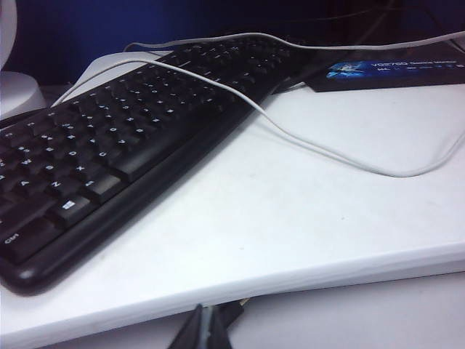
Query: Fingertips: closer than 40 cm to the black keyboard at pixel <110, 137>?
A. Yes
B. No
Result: A
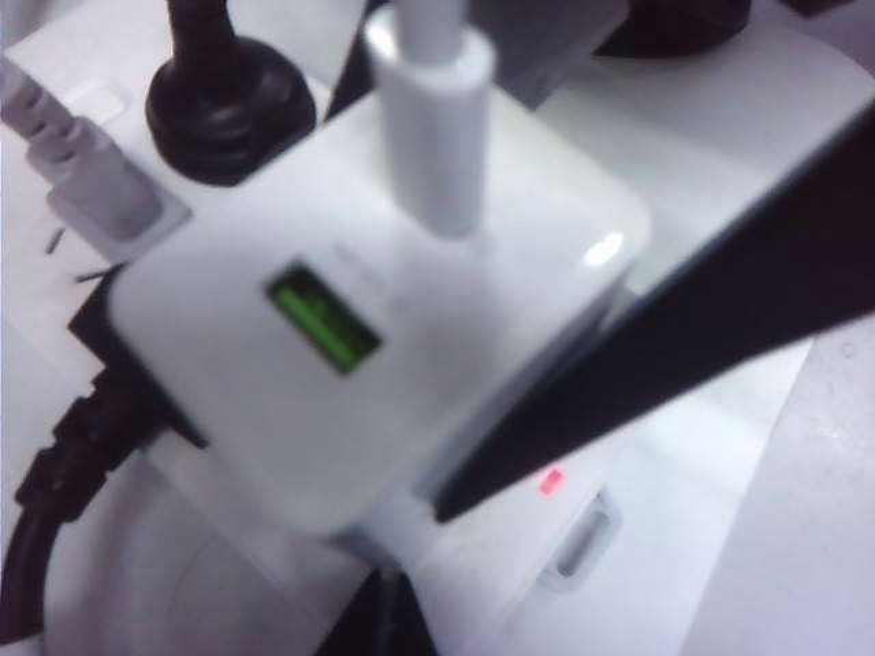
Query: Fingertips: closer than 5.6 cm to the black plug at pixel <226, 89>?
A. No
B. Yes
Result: A
